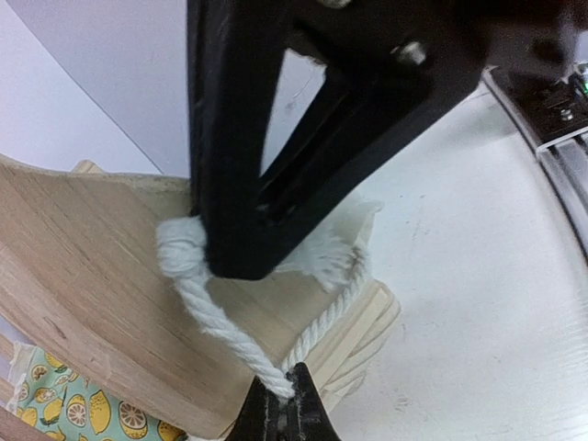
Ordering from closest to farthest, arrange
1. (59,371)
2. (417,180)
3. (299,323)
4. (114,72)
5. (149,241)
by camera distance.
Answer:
(149,241), (299,323), (59,371), (417,180), (114,72)

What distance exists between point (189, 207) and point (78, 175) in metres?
0.034

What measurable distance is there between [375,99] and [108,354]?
0.102 m

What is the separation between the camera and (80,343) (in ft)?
0.249

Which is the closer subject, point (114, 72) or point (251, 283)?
point (251, 283)

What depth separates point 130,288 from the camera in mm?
83

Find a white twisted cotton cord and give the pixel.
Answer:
(215,317)

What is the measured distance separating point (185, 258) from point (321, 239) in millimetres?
57

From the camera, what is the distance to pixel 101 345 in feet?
0.260

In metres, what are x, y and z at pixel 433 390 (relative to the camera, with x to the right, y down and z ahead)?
(0.097, 0.116, 0.170)

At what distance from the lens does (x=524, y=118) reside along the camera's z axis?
0.253 meters

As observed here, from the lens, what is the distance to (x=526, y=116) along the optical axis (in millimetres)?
250

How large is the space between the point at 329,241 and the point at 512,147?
0.921 feet

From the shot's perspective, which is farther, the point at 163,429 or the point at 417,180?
the point at 417,180

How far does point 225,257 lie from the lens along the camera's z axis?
0.226ft

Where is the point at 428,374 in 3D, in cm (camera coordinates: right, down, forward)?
(9.7, 10.9, 18.1)

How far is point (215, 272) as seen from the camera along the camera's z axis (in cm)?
7.1

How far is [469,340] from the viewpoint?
7.01 inches
